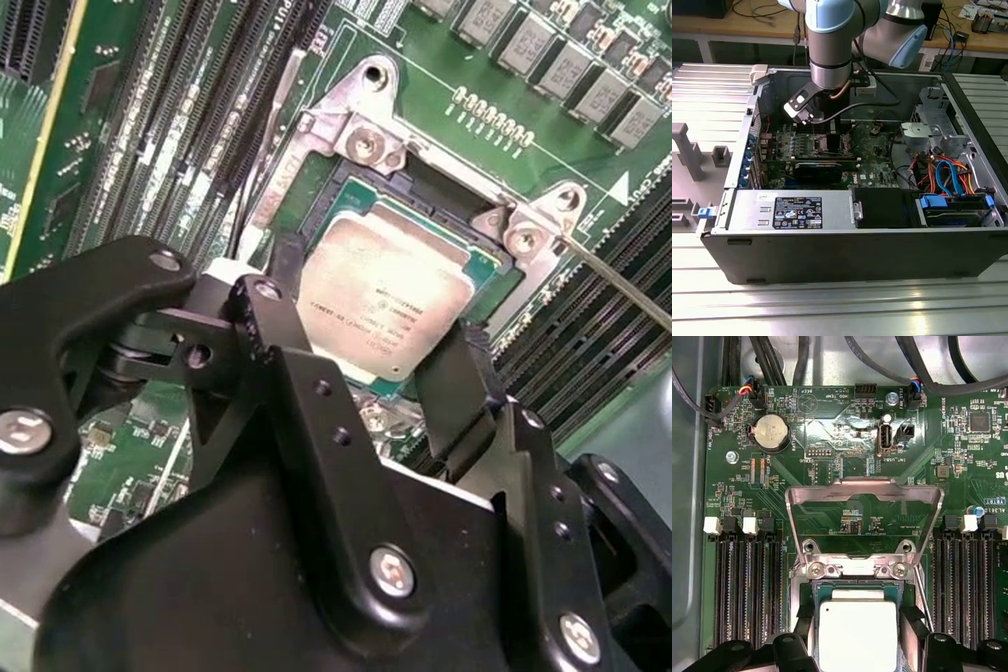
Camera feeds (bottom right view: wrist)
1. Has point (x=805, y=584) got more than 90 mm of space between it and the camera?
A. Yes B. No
A.
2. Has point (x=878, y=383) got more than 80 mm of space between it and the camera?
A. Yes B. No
A.
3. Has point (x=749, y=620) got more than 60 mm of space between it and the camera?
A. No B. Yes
B.
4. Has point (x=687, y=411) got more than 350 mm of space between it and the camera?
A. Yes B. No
B.
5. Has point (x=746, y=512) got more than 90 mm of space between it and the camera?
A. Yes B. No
A.
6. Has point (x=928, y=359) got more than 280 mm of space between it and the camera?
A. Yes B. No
B.
